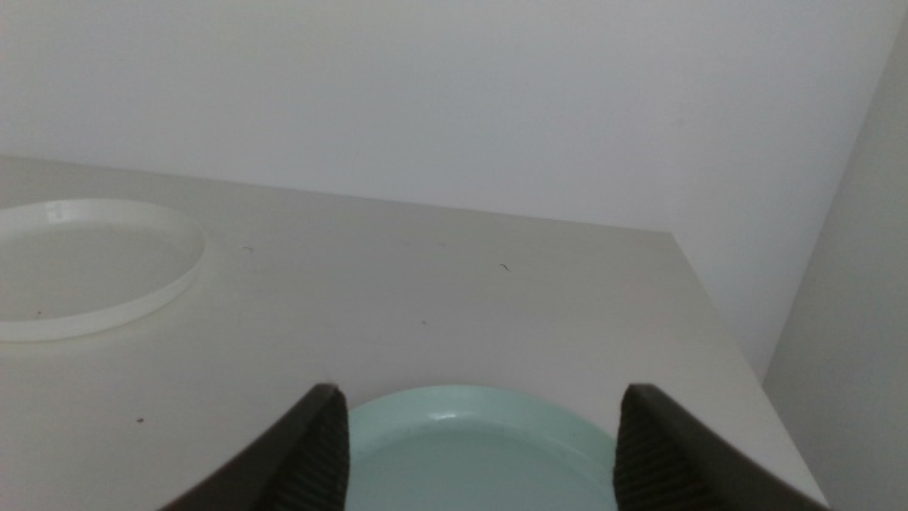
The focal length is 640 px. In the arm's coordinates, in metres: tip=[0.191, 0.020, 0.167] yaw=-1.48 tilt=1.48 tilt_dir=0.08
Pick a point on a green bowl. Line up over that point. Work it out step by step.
Green bowl: pixel (483, 454)
Going straight down, the gripper lands: below the picture
Gap right in the picture ≈ 0.024 m
Gap up in the picture ≈ 0.168 m
Picture right, in the arm's axes = (cos(yaw), sin(yaw)) = (cos(-1.48), sin(-1.48)) = (0.091, -0.996)
Picture up, in the arm's axes = (-sin(yaw), cos(yaw)) = (0.996, 0.091)
Move = gap right × picture right + gap up × picture up = 0.024 × (0.091, -0.996) + 0.168 × (0.996, 0.091) = (0.170, -0.009) m
Target = tip + move = (0.191, 0.020) + (0.170, -0.009) = (0.361, 0.011) m
Distance to move = √(0.170² + (-0.009)²) = 0.170 m
Already lined up (within 0.02 m)? 0.170 ≥ 0.02, so no
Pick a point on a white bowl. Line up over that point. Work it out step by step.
White bowl: pixel (85, 270)
Going straight down, the gripper lands: below the picture
Gap right in the picture ≈ -0.261 m
Gap up in the picture ≈ 0.325 m
Picture right, in the arm's axes = (cos(yaw), sin(yaw)) = (cos(-1.48), sin(-1.48)) = (0.091, -0.996)
Picture up, in the arm's axes = (-sin(yaw), cos(yaw)) = (0.996, 0.091)
Move = gap right × picture right + gap up × picture up = -0.261 × (0.091, -0.996) + 0.325 × (0.996, 0.091) = (0.300, 0.290) m
Target = tip + move = (0.191, 0.020) + (0.300, 0.290) = (0.491, 0.310) m
Distance to move = √(0.300² + 0.290²) = 0.417 m
Already lined up (within 0.02 m)? 0.417 ≥ 0.02, so no
